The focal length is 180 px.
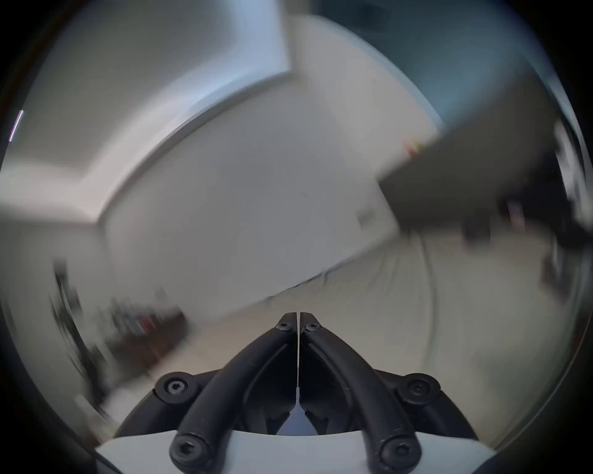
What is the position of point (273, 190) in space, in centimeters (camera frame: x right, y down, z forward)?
(-19.4, -39.7, 144.1)

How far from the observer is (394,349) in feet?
1.295

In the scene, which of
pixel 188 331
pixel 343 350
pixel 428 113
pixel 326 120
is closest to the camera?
pixel 343 350

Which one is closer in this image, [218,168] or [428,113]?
[428,113]

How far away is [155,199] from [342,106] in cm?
213.1

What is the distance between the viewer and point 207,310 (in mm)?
1495

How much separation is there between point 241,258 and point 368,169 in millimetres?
1374

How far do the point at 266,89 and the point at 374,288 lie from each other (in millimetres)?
2006

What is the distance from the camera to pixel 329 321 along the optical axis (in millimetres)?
707

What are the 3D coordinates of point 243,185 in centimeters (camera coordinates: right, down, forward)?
(-46.2, -45.4, 143.8)

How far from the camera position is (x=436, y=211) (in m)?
0.870

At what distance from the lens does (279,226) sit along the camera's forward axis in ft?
4.775

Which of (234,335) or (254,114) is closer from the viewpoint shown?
(234,335)

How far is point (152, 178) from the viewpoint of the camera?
141.9 centimetres

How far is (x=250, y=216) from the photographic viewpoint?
4.762 feet

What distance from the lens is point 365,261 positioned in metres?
1.276

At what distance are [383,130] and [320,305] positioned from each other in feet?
4.398

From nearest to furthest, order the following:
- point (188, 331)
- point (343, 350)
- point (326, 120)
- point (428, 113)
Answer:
point (343, 350), point (428, 113), point (188, 331), point (326, 120)

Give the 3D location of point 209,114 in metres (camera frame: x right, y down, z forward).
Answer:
(-0.899, -1.268, 1.370)

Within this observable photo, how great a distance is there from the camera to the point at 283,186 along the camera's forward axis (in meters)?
1.439

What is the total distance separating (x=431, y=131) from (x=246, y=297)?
185.7 centimetres

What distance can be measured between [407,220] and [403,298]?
0.881 meters
